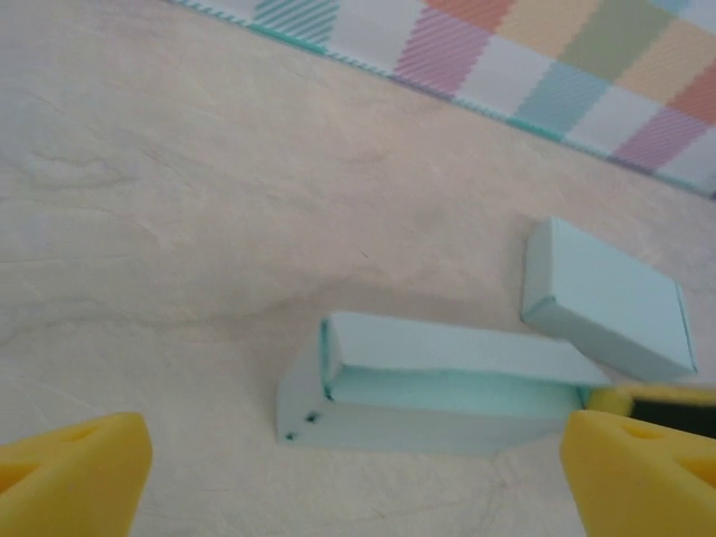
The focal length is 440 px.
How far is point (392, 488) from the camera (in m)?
0.280
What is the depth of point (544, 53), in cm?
51.6
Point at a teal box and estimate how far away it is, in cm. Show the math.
Location: (590, 295)
Edges: (526, 262), (691, 350)
Size in pixels = √((691 - 526)² + (350 - 262)²) = 187 px
Real size ≈ 16.1 cm
Distance = focal length · real size / size in pixels = 440 · 16.1 / 187 = 37.9 cm
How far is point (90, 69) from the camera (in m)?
0.370
